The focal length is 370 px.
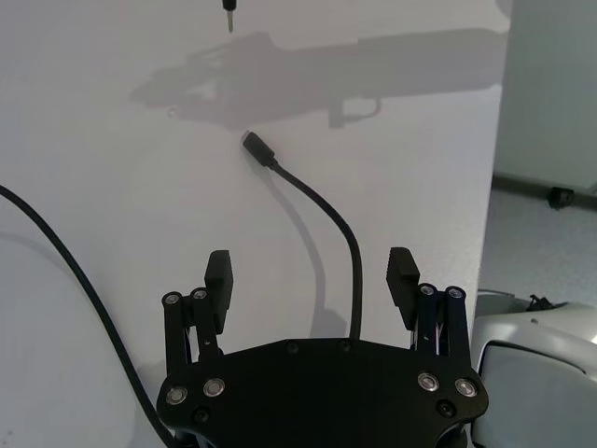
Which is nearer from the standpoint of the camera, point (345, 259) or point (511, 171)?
point (345, 259)

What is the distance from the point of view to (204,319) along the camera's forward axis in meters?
0.142

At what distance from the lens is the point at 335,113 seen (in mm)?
328

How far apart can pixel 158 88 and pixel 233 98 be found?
7.2cm

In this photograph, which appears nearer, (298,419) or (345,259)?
(298,419)

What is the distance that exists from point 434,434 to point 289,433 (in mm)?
36

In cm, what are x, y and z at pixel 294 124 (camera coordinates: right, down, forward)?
(-0.3, -8.8, 32.1)

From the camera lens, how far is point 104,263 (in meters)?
0.255

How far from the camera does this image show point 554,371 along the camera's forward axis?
22.62 inches

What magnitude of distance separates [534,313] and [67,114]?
0.833m

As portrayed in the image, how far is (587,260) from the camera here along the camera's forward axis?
1.014m

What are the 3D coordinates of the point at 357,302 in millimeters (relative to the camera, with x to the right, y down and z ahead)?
(40, 52, 246)

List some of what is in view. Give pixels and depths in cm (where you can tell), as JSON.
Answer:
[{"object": "plug", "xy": [254, 144], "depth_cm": 29.6}, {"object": "cable", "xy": [356, 267]}]

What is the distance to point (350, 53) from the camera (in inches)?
14.50

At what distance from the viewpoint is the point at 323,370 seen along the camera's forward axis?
10.7 centimetres

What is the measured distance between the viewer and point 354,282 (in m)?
0.253

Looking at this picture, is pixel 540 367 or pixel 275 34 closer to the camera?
pixel 275 34

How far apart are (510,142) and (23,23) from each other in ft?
3.411
